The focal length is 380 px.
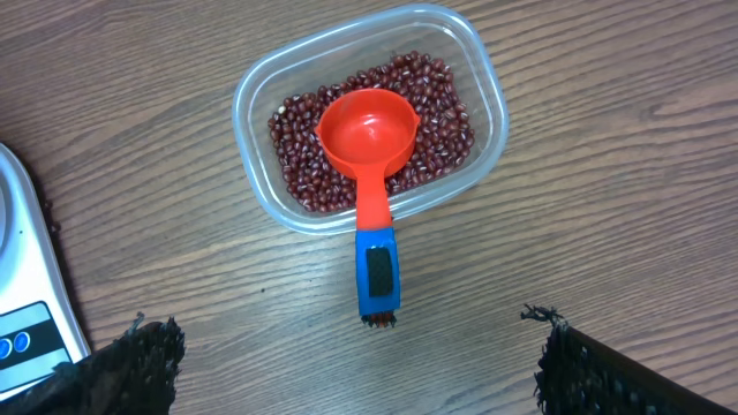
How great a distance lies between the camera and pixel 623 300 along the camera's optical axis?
287 mm

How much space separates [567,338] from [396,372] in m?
0.226

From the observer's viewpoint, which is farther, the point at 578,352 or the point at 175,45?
the point at 175,45

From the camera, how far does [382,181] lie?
22.2 cm

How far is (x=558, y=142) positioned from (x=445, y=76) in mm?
110

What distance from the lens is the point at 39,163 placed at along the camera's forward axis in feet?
0.987

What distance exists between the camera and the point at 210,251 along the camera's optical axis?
295mm

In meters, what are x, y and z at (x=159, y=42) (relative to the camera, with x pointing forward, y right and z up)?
(0.304, -0.169, 0.134)

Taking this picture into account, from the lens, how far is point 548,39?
0.298 m

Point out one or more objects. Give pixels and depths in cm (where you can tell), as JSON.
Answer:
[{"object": "clear tub", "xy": [490, 110]}, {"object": "red scoop", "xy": [368, 136], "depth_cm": 26.2}]

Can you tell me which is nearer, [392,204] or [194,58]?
[392,204]

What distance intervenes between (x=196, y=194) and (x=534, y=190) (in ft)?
0.876

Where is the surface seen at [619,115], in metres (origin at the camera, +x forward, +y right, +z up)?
(0.293, 0.201, 0.071)

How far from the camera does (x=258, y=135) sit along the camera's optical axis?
0.236 m

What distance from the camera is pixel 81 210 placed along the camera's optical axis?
0.298m

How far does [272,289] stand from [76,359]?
153 millimetres

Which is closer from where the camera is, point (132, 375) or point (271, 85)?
point (132, 375)

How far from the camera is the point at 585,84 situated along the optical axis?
0.295 m
